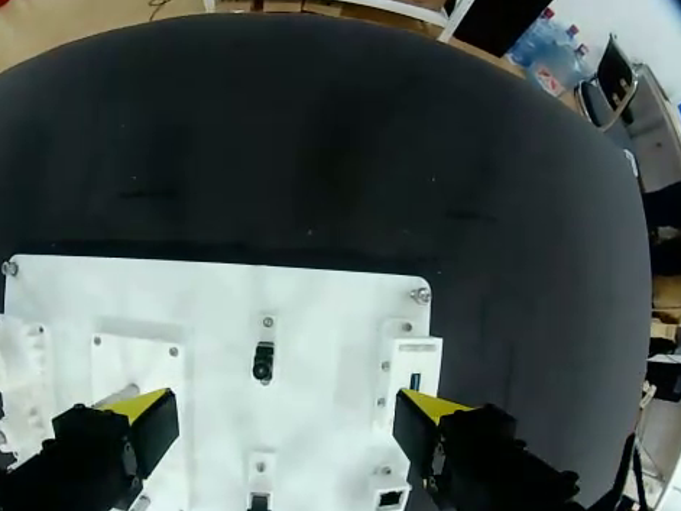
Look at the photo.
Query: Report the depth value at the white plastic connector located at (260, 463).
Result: Somewhere near 15.6 cm.
